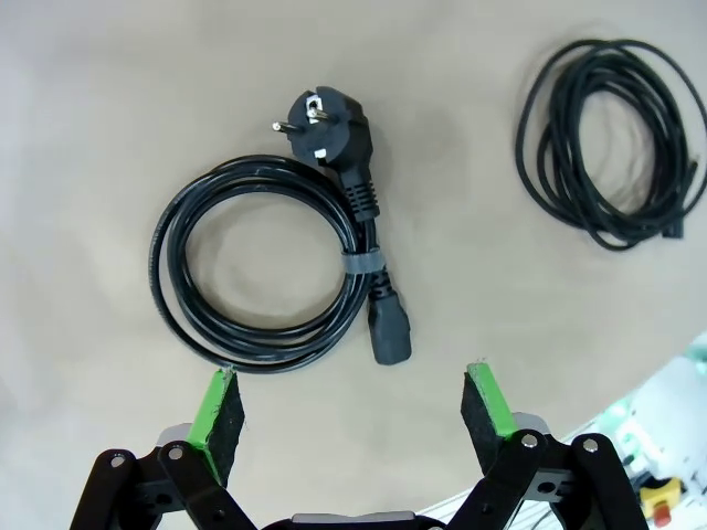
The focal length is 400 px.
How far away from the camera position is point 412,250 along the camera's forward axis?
0.23m

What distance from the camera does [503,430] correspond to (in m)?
0.10

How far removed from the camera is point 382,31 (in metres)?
0.19

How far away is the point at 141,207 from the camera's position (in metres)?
0.21

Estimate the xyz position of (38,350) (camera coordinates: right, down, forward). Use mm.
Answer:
(-244, 61, 239)

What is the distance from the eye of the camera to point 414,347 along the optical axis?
0.25 meters

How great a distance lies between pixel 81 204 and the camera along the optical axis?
20.9 centimetres

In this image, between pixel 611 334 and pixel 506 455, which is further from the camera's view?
pixel 611 334

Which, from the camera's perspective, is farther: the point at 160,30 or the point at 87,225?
the point at 87,225

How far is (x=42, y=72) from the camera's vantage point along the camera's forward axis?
0.18 metres

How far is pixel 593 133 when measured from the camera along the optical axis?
8.29 inches

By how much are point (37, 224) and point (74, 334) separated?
0.08 meters

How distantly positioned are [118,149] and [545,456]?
0.25 m

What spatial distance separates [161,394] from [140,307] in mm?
67

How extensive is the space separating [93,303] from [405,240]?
208 mm

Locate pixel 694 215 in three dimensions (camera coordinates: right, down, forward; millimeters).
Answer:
(270, -45, 230)

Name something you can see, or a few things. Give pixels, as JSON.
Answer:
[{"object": "cord coil", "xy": [356, 265]}]

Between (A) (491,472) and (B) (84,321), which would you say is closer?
(A) (491,472)
